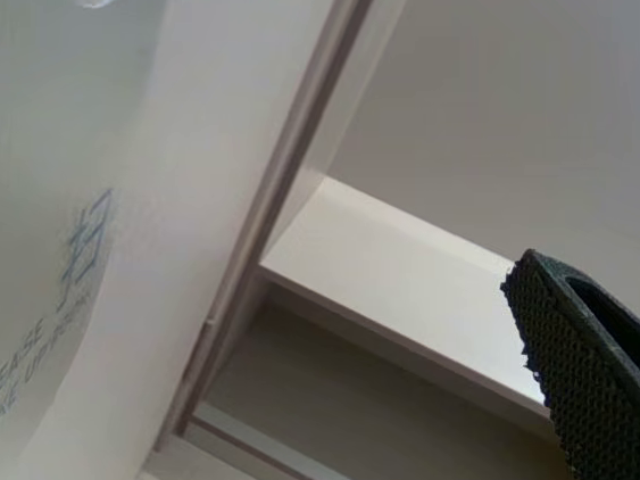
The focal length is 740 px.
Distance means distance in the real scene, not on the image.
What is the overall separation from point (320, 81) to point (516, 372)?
0.563 meters

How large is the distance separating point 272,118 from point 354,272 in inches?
16.98

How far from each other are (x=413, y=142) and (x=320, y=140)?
0.339m

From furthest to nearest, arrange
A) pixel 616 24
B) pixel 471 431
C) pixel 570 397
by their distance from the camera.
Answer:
pixel 471 431 > pixel 616 24 > pixel 570 397

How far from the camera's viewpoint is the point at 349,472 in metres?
1.359

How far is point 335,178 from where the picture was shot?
1.461 metres

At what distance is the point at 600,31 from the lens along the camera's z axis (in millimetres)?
1302

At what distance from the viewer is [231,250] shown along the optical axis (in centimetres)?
103.6

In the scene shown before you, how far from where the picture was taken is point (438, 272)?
137.4 centimetres

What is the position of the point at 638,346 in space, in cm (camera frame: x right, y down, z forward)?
(4.3, 1.5, 11.3)

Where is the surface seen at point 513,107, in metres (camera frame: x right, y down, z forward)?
(0.313, -0.218, 1.368)

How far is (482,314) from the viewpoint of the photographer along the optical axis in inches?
52.37

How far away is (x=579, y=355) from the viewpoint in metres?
0.115

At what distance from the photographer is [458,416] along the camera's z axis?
5.263ft

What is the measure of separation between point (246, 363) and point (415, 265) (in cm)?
37.7

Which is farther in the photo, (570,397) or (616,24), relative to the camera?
(616,24)

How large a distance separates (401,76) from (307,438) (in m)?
0.666

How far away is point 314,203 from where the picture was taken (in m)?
1.377

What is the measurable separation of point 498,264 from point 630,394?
54.92 inches

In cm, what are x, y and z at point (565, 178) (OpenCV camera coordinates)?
(41.1, -10.2, 141.1)

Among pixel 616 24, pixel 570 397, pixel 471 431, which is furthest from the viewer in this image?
pixel 471 431
